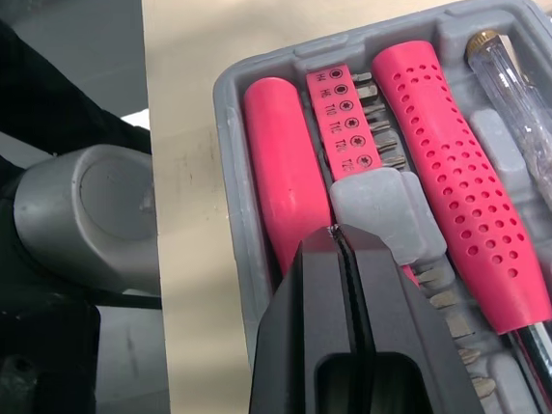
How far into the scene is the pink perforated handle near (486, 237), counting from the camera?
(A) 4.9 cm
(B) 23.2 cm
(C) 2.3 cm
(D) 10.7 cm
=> (D) 10.7 cm
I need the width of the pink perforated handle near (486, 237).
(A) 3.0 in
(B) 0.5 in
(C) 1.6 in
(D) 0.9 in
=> (D) 0.9 in
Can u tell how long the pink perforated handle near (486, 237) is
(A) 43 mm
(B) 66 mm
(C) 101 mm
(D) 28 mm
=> (C) 101 mm
